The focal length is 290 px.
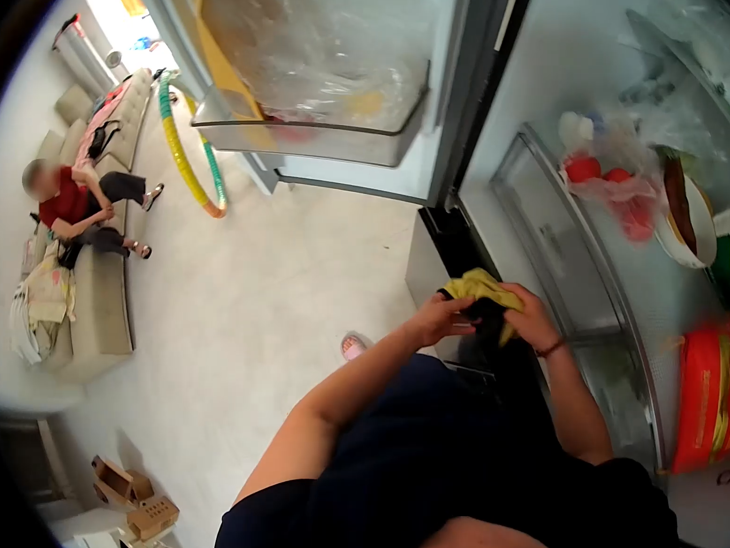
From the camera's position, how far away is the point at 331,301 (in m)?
1.45

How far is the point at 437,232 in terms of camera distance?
63.1cm

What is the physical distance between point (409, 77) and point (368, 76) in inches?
1.46

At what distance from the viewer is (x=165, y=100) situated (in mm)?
783

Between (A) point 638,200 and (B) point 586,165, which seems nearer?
(A) point 638,200

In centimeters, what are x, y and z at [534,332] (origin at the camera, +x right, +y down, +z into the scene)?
(25.7, 9.2, 38.1)

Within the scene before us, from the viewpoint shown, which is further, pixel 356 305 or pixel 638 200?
pixel 356 305

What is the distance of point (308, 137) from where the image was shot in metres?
0.29

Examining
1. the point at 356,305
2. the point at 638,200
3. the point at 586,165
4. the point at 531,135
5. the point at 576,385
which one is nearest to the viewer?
the point at 638,200

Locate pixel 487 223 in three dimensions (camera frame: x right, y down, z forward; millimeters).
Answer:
(252, -106, 559)

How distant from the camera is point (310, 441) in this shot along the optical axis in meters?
0.27

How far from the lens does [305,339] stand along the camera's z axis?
4.646 ft

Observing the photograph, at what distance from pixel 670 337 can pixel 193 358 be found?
1.92 meters

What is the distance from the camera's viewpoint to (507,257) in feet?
1.75

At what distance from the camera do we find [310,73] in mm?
222

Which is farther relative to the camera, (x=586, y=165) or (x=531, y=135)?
(x=531, y=135)

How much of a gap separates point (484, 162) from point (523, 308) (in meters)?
0.27

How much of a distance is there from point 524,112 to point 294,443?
525 mm

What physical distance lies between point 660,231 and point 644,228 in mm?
71

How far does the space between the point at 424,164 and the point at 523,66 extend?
0.24m

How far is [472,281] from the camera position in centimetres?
47.3

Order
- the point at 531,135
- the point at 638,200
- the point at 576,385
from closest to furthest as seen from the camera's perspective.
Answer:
the point at 638,200 → the point at 576,385 → the point at 531,135

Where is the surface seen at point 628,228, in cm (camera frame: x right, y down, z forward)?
(36.0, -6.4, 27.3)
